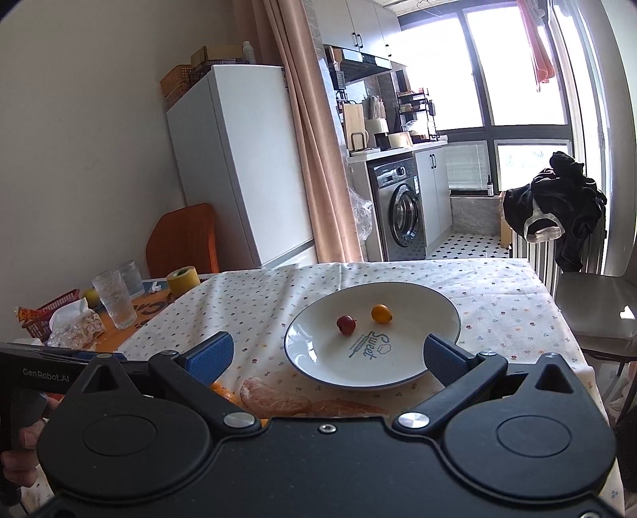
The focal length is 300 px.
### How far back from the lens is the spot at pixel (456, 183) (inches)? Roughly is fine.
Estimated at 105 in.

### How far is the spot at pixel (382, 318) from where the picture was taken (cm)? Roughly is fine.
39 cm.

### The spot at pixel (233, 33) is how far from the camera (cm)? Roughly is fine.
Maybe 146 cm.

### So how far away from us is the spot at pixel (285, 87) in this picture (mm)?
I'd say 1200 mm.

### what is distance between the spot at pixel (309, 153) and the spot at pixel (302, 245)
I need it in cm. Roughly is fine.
Around 43 cm, point to point.

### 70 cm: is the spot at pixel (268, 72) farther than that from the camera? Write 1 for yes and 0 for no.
1

